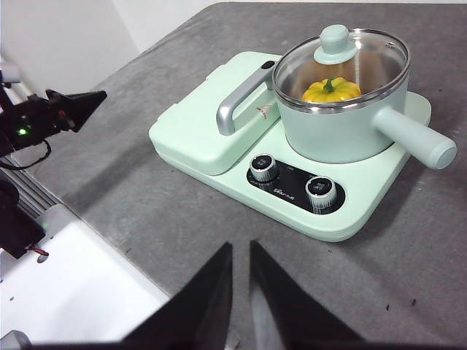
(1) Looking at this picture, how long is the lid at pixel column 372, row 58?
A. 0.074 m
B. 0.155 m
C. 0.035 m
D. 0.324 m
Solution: B
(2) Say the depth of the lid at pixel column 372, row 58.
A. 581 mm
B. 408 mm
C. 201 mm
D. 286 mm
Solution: B
